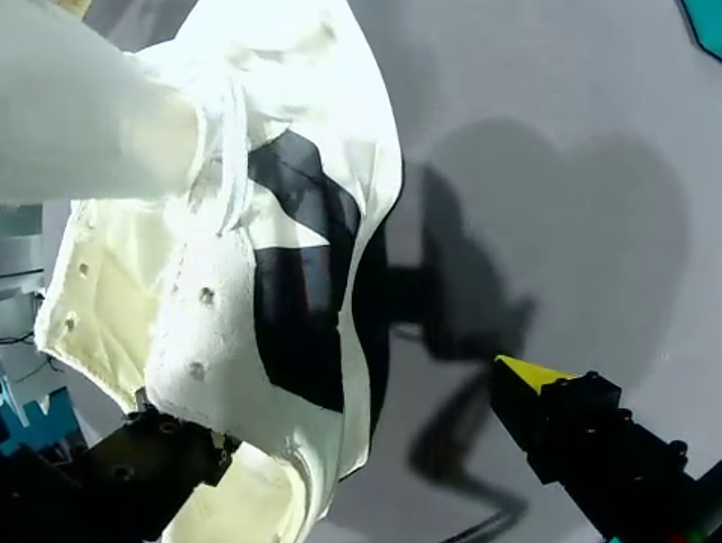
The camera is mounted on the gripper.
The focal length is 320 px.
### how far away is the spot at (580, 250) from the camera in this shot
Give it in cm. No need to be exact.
13 centimetres

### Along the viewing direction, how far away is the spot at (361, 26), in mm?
137 millimetres

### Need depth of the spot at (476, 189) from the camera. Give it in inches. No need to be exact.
6 inches

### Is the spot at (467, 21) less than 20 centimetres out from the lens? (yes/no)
Yes

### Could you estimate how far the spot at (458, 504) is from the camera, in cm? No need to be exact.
17 centimetres

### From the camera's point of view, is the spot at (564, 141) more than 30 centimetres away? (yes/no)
No

